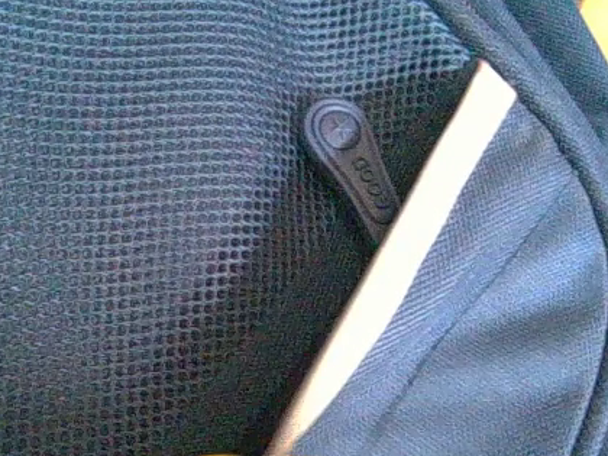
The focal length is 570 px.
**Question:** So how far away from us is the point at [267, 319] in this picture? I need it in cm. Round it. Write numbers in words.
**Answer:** Ten centimetres

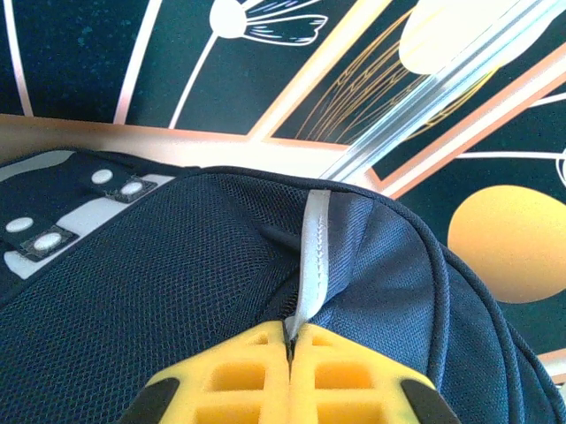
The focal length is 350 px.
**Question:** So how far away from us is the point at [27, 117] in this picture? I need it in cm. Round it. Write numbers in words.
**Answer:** Twenty-eight centimetres

